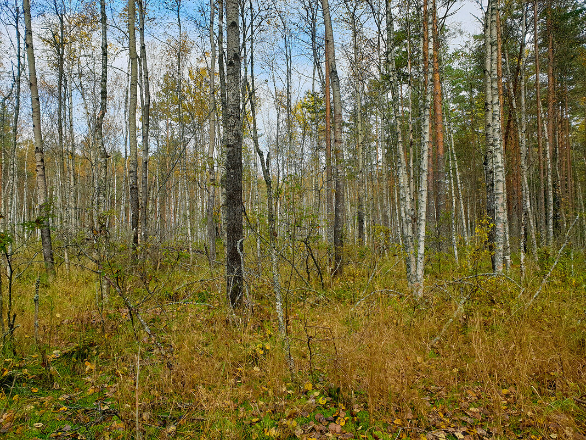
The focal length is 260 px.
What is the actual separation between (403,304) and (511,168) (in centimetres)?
894

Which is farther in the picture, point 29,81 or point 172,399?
point 29,81

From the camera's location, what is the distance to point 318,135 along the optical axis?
16078 millimetres

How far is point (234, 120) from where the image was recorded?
12.9 feet

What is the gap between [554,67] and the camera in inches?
421

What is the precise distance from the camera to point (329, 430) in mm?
2098

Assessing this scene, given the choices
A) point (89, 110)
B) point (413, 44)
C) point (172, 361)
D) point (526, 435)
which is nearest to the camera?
point (526, 435)

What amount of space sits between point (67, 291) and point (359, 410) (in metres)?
5.69

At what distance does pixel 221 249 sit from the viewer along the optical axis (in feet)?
20.9

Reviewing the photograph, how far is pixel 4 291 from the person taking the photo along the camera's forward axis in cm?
505

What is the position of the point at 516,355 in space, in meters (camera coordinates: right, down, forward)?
(2.31, 1.40, 2.71)

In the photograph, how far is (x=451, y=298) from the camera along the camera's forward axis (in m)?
4.12

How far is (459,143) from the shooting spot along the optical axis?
19891mm

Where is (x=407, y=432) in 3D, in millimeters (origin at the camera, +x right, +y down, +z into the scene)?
(915, 1686, 2080)

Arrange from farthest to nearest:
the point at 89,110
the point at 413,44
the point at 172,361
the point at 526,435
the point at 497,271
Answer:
the point at 89,110 → the point at 413,44 → the point at 497,271 → the point at 172,361 → the point at 526,435

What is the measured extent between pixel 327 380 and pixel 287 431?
713 mm

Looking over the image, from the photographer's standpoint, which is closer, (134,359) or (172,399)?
(172,399)

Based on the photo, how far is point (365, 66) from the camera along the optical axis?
7.56m

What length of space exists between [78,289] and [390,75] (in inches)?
294

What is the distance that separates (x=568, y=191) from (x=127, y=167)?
22122 mm

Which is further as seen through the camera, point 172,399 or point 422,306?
point 422,306

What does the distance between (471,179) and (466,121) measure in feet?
17.8

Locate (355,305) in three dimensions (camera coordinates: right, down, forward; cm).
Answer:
(93, 126, 388)
